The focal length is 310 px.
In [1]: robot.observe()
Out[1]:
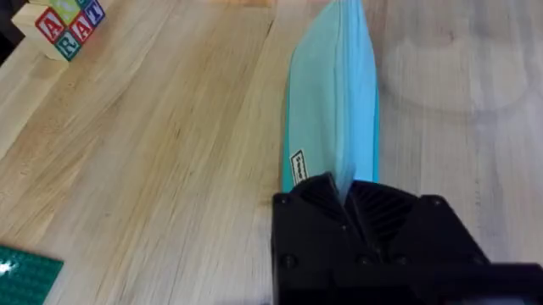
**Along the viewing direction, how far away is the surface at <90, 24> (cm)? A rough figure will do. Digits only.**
39

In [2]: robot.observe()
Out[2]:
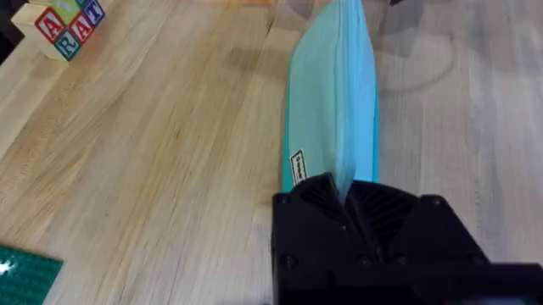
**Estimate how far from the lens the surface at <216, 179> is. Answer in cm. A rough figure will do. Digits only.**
29

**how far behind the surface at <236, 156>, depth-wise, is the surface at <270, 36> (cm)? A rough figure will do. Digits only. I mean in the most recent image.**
7

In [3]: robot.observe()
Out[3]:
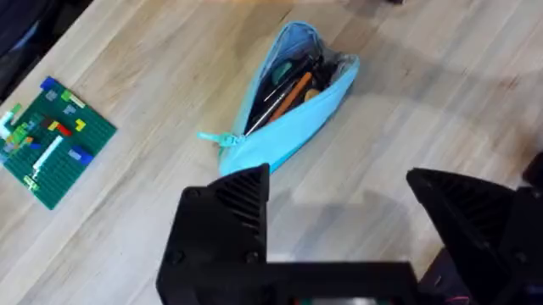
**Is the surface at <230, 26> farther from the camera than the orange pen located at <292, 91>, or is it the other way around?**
surface at <230, 26>

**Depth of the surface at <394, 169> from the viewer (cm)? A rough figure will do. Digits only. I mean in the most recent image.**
43

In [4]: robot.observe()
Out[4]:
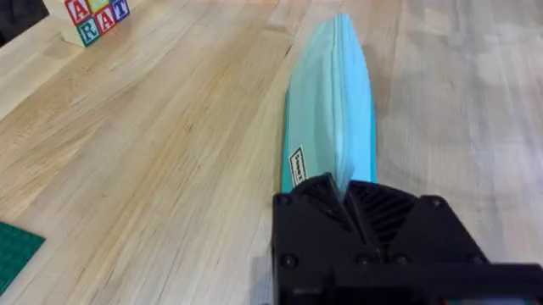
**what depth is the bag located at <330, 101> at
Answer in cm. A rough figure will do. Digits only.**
22

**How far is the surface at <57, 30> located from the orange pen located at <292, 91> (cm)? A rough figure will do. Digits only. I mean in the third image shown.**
154

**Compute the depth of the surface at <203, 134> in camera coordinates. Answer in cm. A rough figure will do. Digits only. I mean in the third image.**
40

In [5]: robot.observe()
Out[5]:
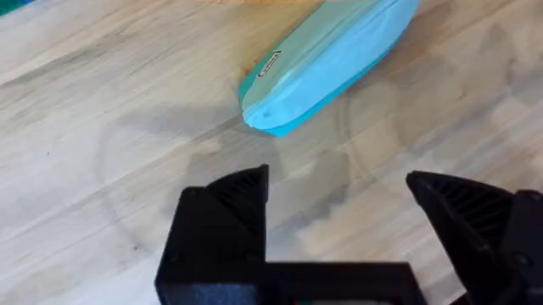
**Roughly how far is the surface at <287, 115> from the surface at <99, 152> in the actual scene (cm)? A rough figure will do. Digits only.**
20

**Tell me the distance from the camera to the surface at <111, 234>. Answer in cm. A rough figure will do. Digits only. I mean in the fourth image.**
25

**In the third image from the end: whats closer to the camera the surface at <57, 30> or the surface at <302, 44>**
surface at <302, 44>

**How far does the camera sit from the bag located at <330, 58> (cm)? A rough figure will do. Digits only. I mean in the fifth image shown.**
28

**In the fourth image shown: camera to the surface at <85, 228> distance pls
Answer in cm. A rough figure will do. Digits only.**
25

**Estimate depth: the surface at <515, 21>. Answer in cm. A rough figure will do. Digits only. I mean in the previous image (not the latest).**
48

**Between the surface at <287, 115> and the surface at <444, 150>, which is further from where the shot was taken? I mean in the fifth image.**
surface at <444, 150>

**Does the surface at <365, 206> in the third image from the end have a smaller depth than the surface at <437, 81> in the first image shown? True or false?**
False

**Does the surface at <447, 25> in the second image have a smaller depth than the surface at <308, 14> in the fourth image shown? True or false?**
True

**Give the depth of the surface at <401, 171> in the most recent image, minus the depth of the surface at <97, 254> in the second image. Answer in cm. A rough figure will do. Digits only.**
13

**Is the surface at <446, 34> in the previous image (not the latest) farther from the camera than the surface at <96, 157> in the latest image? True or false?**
True

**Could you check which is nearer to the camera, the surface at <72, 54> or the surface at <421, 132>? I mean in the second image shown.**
surface at <421, 132>

